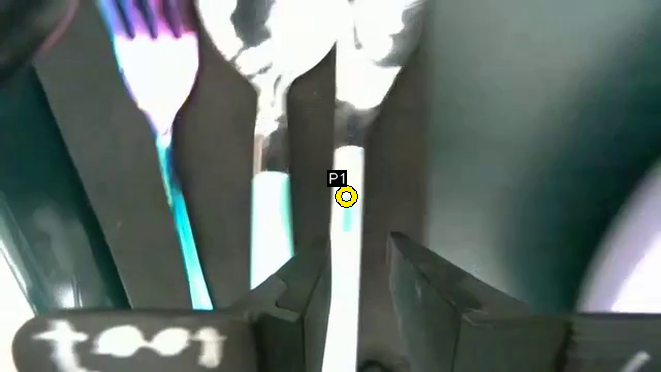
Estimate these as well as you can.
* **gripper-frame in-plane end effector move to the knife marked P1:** 0.006m to the left; 0.014m up
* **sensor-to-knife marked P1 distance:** 0.114m
